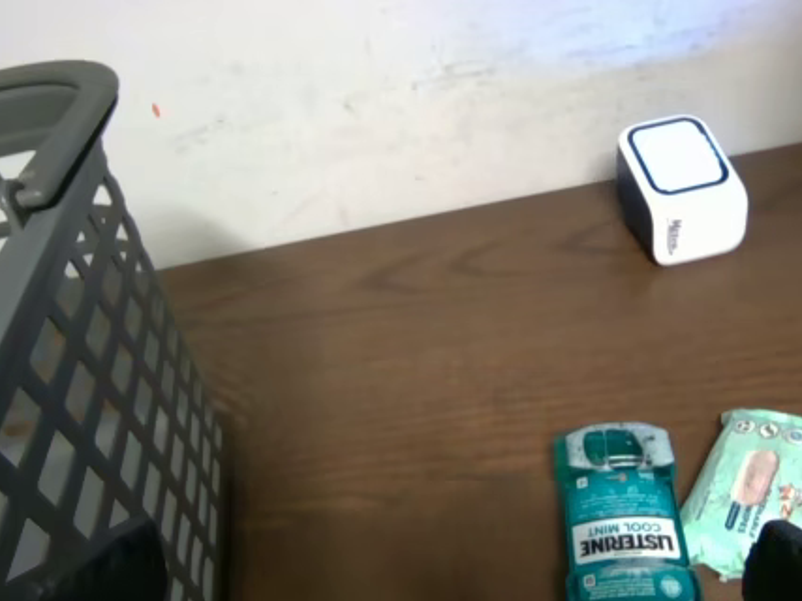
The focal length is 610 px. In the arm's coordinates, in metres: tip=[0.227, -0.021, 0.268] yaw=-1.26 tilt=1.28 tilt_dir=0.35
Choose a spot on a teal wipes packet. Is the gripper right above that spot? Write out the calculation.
Teal wipes packet: at (780, 451)
Going straight down, the gripper lands: below the image
Offset right in the image: about 0.175 m
Offset up in the image: about 0.179 m
Image right, in the arm's axes = (cos(yaw), sin(yaw)) = (cos(-1.26), sin(-1.26)) = (0.306, -0.952)
Image up, in the arm's axes = (-sin(yaw), cos(yaw)) = (0.952, 0.306)
Move = offset right * image right + offset up * image up = 0.175 * (0.306, -0.952) + 0.179 * (0.952, 0.306) = (0.224, -0.112) m
New position = tip + move = (0.227, -0.021) + (0.224, -0.112) = (0.451, -0.133) m
Length of the move = sqrt(0.224^2 + (-0.112)^2) = 0.250 m
Lined up (within 0.02 m)? 0.250 >= 0.02, so no
